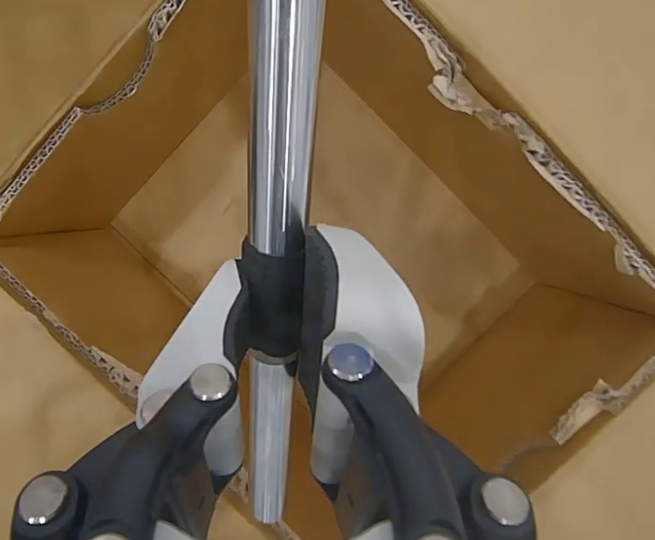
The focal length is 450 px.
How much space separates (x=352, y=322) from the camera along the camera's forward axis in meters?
0.09

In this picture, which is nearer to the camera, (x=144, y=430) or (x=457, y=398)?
(x=144, y=430)

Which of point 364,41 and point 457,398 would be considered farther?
point 457,398

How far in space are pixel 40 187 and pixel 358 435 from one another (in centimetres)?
22.9

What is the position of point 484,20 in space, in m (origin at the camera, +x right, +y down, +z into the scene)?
(0.074, -0.116, 0.205)

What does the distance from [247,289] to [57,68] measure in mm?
163

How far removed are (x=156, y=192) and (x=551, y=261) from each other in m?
0.30

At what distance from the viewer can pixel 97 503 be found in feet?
0.21

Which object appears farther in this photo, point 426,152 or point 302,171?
point 426,152

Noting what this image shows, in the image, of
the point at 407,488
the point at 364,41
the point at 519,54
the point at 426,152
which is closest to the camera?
the point at 407,488

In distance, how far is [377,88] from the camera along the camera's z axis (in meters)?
0.31

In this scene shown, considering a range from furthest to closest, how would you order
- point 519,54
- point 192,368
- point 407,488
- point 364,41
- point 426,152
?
point 426,152 → point 364,41 → point 519,54 → point 192,368 → point 407,488

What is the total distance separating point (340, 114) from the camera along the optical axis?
1.168 ft

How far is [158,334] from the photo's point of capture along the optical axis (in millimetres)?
293

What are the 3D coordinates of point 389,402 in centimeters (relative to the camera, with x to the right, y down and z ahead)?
(1.0, 2.3, 7.9)

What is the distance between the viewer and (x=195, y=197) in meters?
0.36

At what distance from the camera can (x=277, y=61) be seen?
3.61 inches

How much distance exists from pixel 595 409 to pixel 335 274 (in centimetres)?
21.8

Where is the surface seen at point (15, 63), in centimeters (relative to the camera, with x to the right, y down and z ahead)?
(-13.6, -8.8, 17.7)

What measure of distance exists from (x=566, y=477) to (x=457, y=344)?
15.4 cm

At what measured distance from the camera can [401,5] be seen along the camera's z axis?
20.8cm

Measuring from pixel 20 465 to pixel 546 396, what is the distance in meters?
0.29

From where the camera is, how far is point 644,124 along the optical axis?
216 mm
